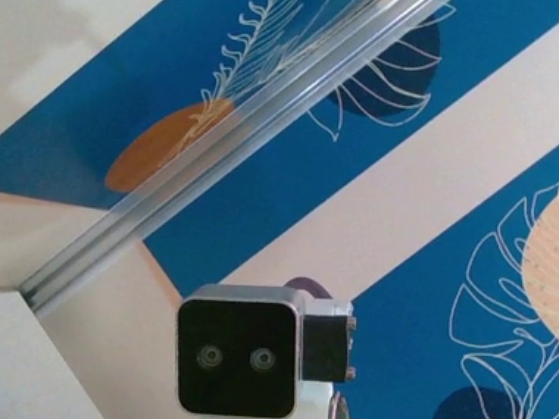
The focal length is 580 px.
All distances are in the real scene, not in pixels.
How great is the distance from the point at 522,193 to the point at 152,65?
0.42 metres

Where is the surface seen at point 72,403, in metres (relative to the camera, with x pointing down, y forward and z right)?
(0.201, 0.604, -0.213)

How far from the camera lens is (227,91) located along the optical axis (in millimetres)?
614

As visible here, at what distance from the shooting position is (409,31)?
2.227 ft

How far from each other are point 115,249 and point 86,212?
76 mm

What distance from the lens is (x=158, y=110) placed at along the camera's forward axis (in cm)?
55.3

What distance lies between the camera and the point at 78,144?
0.52m

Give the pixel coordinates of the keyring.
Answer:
(336, 412)

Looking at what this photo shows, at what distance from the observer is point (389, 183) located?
668 mm

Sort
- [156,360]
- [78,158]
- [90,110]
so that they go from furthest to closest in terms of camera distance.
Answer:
[156,360], [78,158], [90,110]

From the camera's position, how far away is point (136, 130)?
557 mm

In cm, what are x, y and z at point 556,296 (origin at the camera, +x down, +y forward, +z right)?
(9.7, 62.2, 31.1)

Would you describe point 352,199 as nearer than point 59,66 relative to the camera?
No

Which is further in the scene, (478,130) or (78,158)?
(478,130)

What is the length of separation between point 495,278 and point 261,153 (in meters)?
0.31

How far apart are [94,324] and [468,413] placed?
17.88 inches

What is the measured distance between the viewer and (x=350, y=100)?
0.69m

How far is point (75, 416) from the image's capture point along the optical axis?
59.3cm
